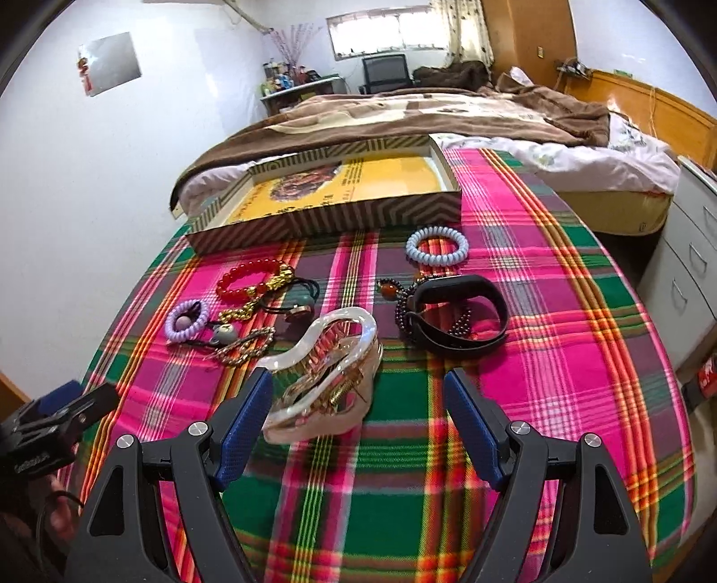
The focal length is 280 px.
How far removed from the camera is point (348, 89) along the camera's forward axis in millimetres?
2194

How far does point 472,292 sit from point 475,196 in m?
0.176

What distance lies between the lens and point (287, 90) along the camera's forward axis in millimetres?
1975

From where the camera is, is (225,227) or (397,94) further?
(397,94)

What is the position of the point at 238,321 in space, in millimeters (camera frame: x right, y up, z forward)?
(-100, -17, 218)

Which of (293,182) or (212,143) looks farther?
(212,143)

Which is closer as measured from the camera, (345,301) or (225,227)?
(345,301)

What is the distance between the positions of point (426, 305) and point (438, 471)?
0.369 feet

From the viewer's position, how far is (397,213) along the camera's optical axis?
0.254 m

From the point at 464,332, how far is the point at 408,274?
2.84 inches

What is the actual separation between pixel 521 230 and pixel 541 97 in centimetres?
159.8

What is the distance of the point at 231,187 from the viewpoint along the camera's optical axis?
0.392 m

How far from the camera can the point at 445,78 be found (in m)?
1.702

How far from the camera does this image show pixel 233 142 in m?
0.823

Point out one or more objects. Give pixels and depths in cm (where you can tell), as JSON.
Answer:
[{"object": "gold clip", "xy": [244, 348], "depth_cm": 19.6}, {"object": "purple coil tie", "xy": [188, 321]}, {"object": "open striped box", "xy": [332, 215], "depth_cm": 26.2}, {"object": "red bead bracelet", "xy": [251, 280]}, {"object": "pale blue coil tie", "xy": [437, 247]}, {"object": "bed", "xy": [426, 117], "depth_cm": 81.5}]

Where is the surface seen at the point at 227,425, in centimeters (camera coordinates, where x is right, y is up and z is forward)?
(-4.0, -3.9, 7.3)

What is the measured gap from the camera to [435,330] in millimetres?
155

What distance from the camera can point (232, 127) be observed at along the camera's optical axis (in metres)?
1.732
